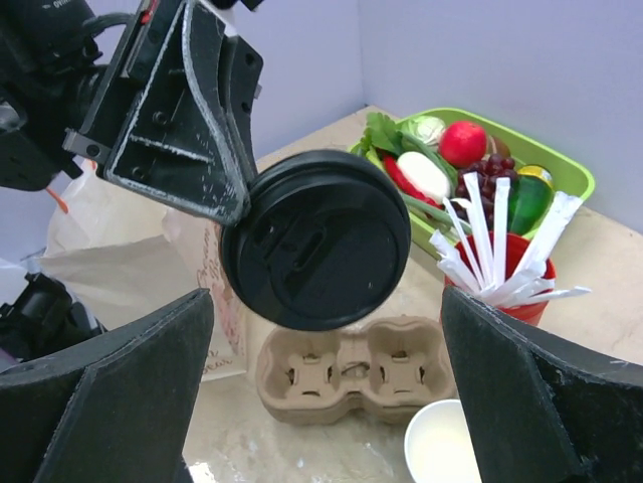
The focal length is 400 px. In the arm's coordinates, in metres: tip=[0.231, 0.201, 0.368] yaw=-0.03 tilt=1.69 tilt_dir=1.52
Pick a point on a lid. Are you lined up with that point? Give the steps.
Lid: pixel (316, 239)
Going straight down, the gripper lands: below the image
Offset right in the image ≈ -0.004 m
Offset up in the image ≈ 0.029 m
Image right, in the arm's axes = (cos(yaw), sin(yaw)) = (cos(-0.03), sin(-0.03)) = (1.000, -0.030)
Image up, in the arm's axes = (-sin(yaw), cos(yaw)) = (0.030, 1.000)
Move = offset right × image right + offset up × image up = -0.004 × (1.000, -0.030) + 0.029 × (0.030, 1.000) = (-0.003, 0.029) m
Target = tip + move = (0.231, 0.201) + (-0.003, 0.029) = (0.228, 0.230) m
Length of the move = √((-0.003)² + 0.029²) = 0.029 m
Lined up (within 0.02 m)? 0.029 ≥ 0.02, so no
